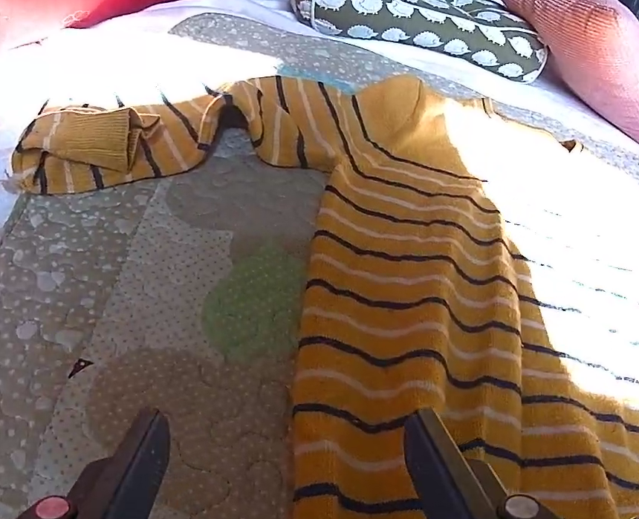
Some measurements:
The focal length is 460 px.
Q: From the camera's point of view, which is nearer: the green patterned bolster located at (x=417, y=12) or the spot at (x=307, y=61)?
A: The spot at (x=307, y=61).
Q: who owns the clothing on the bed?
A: Can't tell from the photo.
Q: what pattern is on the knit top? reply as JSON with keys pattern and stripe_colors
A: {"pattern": "stripes", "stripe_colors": ["dark navy", "pale pink"]}
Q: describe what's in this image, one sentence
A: A mustard long-sleeved knit top is laid out on a patchwork quilt in patchy sunlight, with pillows behind it and two dark gripper fingers at the bottom edge.
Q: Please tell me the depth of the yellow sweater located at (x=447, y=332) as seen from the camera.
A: Approximately 24.4 centimeters.
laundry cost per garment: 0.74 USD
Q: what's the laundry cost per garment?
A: 0.74 USD
